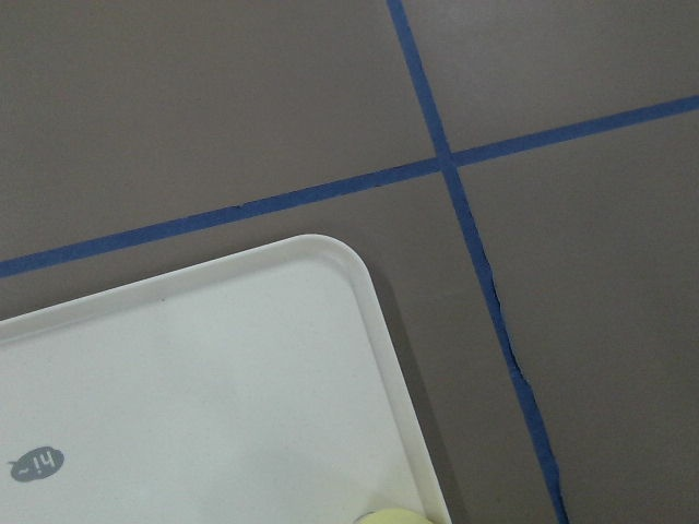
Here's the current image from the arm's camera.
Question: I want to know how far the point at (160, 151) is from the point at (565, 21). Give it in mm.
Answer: Approx. 284 millimetres

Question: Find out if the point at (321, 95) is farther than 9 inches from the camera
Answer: Yes

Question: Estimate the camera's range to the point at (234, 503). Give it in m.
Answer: Approx. 0.274 metres

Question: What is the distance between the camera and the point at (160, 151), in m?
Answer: Approx. 0.315 metres

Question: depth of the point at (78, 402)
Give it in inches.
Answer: Approx. 11.0 inches

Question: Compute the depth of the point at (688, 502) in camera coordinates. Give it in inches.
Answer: Approx. 11.3 inches

